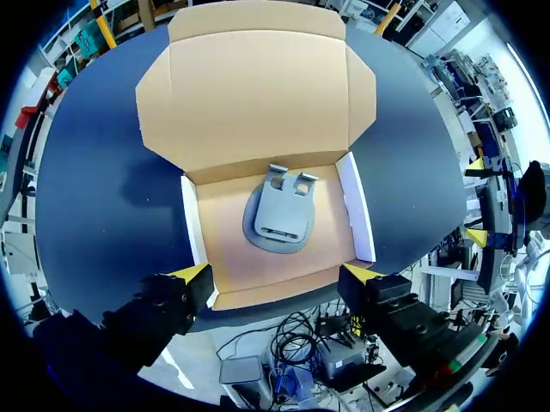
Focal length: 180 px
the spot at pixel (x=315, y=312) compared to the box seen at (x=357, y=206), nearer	The box seen at (x=357, y=206).
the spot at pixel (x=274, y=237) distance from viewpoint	7.6 inches.
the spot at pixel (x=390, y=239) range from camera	9.4 inches.
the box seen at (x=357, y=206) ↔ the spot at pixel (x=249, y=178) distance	5.3 inches.
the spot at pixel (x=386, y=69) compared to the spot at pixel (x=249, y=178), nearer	The spot at pixel (x=249, y=178).
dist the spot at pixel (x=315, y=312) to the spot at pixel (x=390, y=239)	31.7 inches.
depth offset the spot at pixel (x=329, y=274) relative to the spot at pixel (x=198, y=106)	2.3 inches.
